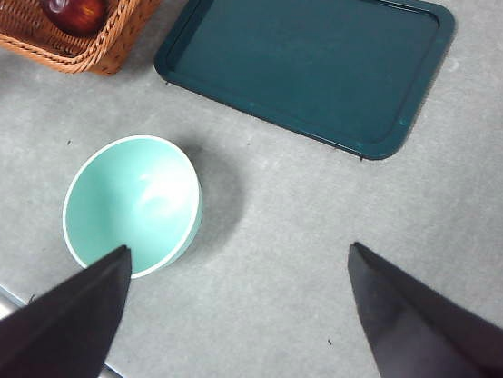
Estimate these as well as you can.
the teal bowl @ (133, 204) side relative to gripper (left/right)	Left.
fingers-to-dark tray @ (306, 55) vertical offset, tool frame	Up by 0.021 m.
the dark tray distance along gripper axis	0.307 m.
the teal bowl depth along approach from the jaw tips	0.242 m.
the dark tray left/right of gripper	Right.
